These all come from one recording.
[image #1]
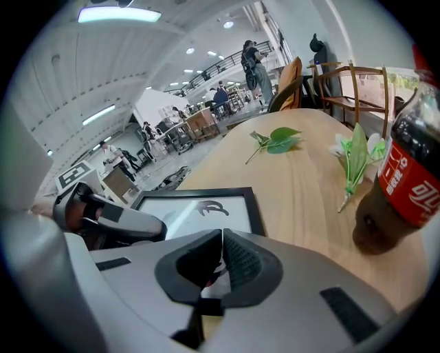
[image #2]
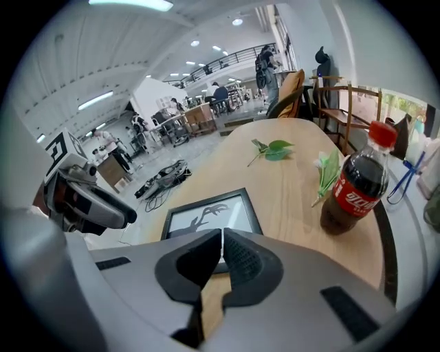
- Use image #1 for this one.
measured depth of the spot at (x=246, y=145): 1.1 feet
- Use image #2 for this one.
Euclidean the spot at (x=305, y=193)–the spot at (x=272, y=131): 1.3 feet
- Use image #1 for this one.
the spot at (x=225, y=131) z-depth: 8.1 feet
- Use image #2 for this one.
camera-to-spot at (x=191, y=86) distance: 12.8 feet
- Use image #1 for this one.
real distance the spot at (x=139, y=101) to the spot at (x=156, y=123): 4.1 feet
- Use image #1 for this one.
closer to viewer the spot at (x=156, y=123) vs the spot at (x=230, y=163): the spot at (x=230, y=163)
